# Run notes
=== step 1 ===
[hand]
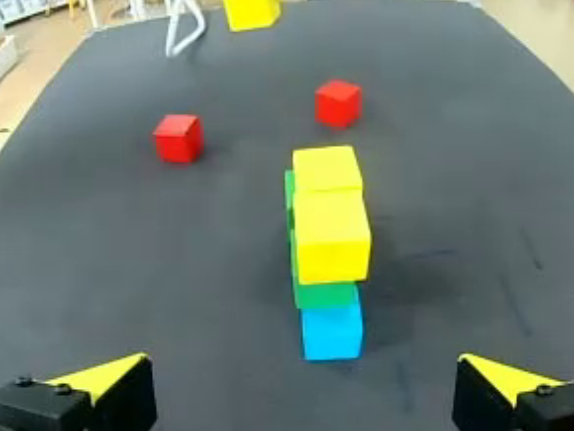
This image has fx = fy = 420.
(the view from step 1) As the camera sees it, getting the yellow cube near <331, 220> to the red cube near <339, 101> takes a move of 0.01 m right, 0.10 m up and 0.18 m forward.
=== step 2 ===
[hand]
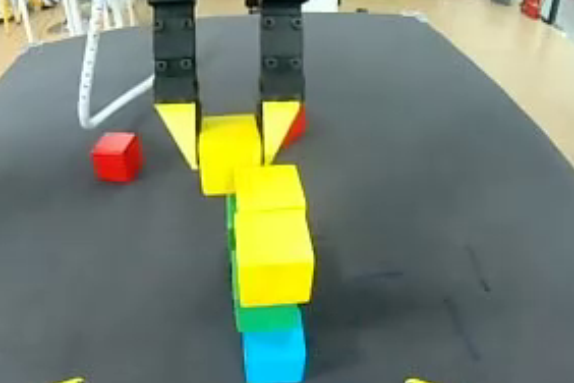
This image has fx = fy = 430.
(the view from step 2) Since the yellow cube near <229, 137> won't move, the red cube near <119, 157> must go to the right in the image to meet it.
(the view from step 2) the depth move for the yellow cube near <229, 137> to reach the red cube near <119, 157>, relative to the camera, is farther
